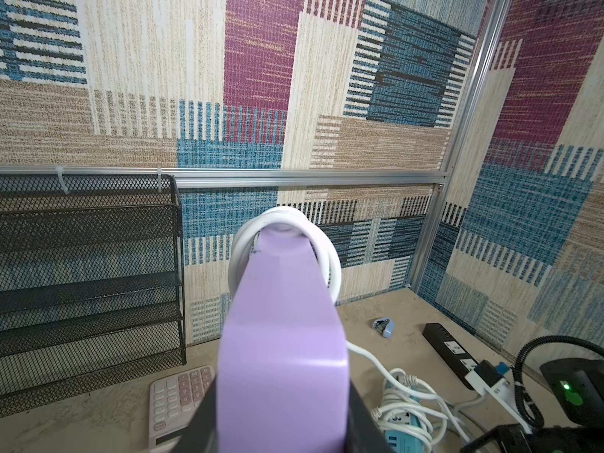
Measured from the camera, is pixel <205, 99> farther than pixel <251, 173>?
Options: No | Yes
No
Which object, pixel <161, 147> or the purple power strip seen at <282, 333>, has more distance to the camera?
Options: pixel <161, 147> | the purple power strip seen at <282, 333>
pixel <161, 147>
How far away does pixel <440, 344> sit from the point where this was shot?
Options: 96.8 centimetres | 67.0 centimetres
67.0 centimetres
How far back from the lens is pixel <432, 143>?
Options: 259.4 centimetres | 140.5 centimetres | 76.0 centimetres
76.0 centimetres
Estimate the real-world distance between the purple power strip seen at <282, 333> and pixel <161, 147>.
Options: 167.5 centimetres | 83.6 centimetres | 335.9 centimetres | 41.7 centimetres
41.7 centimetres
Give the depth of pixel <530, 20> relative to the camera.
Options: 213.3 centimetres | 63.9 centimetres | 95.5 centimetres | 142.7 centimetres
63.9 centimetres
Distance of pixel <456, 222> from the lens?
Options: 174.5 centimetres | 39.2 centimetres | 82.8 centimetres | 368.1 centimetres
82.8 centimetres
